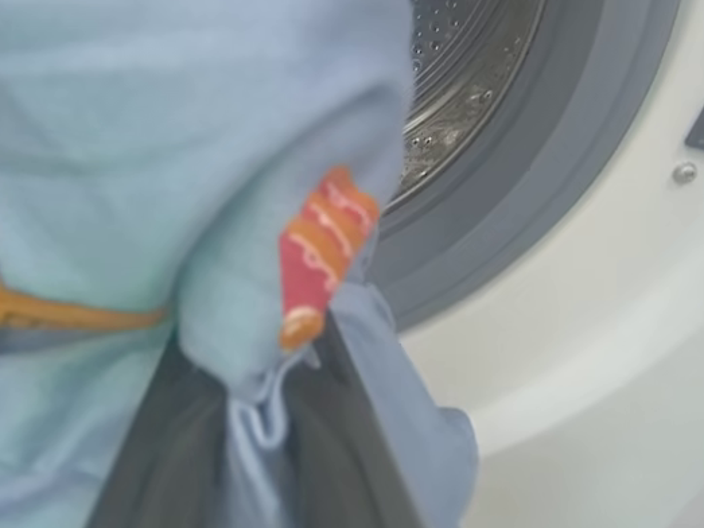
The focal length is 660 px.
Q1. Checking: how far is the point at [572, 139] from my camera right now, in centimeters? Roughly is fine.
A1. The camera is 25 centimeters from the point at [572, 139].

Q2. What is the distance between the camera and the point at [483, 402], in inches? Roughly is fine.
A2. About 13 inches.

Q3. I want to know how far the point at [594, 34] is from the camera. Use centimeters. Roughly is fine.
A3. Maybe 23 centimeters.

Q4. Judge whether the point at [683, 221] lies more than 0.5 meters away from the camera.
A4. no

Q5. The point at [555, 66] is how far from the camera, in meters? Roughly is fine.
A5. Maybe 0.25 meters.

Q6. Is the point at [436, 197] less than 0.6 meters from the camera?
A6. yes

